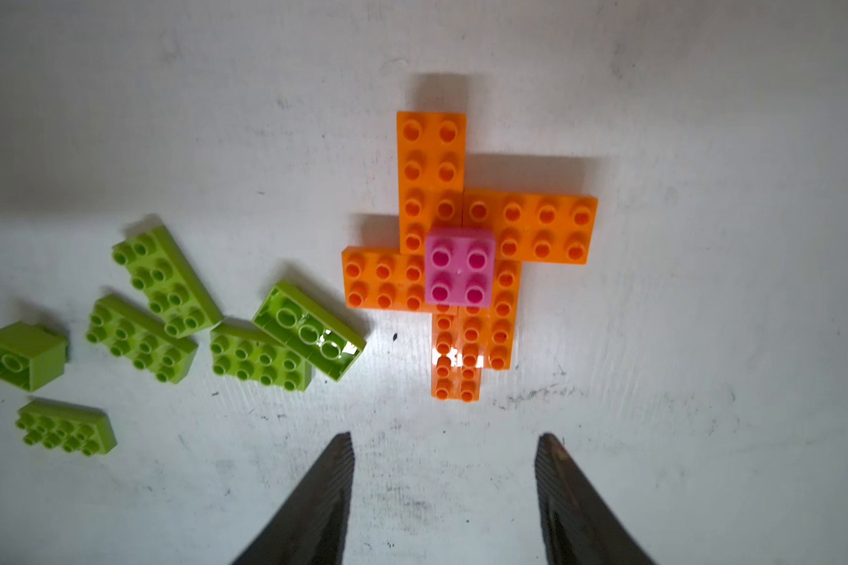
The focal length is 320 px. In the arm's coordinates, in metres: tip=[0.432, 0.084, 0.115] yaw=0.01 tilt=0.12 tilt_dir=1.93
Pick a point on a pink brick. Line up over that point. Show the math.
Pink brick: at (460, 275)
Spot straight below the gripper: (453, 315)
Offset right in the picture ≈ 0.003 m
Offset up in the picture ≈ 0.029 m
Picture right, in the arm's axes = (cos(yaw), sin(yaw)) = (cos(0.01), sin(0.01)) = (1.000, 0.010)
Picture up, in the arm's axes = (-sin(yaw), cos(yaw)) = (-0.010, 1.000)
Move = offset right · picture right + offset up · picture up = 0.003 · (1.000, 0.010) + 0.029 · (-0.010, 1.000) = (0.003, 0.029) m
Goal = tip + move = (0.432, 0.084) + (0.003, 0.029) = (0.435, 0.113) m
Distance to move = √(0.003² + 0.029²) = 0.029 m
Lined up before moving (within 0.02 m)? 0.029 ≥ 0.02, so no
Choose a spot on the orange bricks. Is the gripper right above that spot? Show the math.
Orange bricks: at (431, 169)
Spot straight below the gripper: (453, 315)
Offset right in the picture ≈ -0.011 m
Offset up in the picture ≈ 0.072 m
Picture right, in the arm's axes = (cos(yaw), sin(yaw)) = (cos(0.01), sin(0.01)) = (1.000, 0.010)
Picture up, in the arm's axes = (-sin(yaw), cos(yaw)) = (-0.010, 1.000)
Move = offset right · picture right + offset up · picture up = -0.011 · (1.000, 0.010) + 0.072 · (-0.010, 1.000) = (-0.012, 0.072) m
Goal = tip + move = (0.432, 0.084) + (-0.012, 0.072) = (0.420, 0.156) m
Distance to move = √((-0.012)² + 0.072²) = 0.073 m
Lined up (within 0.02 m)? 0.073 ≥ 0.02, so no
